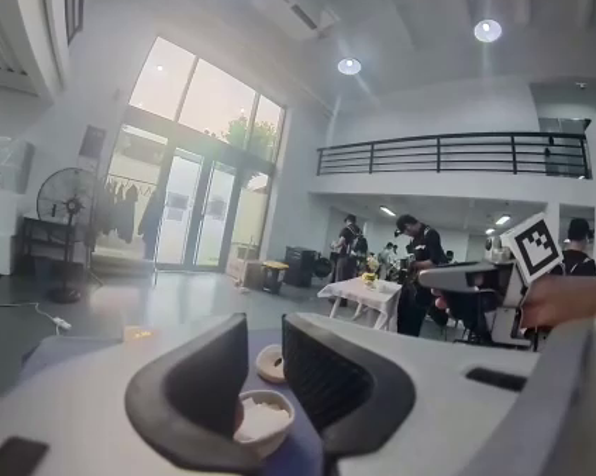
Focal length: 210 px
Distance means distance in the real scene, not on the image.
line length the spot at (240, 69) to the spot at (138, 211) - 394 cm
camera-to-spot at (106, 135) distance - 213 cm
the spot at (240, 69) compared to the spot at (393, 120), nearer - the spot at (240, 69)
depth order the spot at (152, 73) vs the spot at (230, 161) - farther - the spot at (230, 161)
